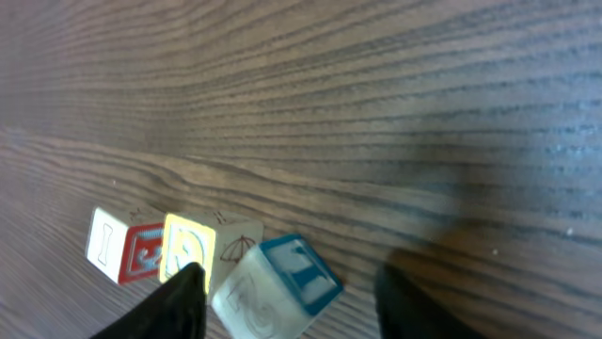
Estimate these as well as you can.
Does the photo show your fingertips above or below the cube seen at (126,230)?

below

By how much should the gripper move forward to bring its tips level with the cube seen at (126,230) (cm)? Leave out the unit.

4.5

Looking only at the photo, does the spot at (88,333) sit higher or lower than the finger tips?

lower

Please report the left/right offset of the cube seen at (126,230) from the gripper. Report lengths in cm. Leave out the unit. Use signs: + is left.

+8.1

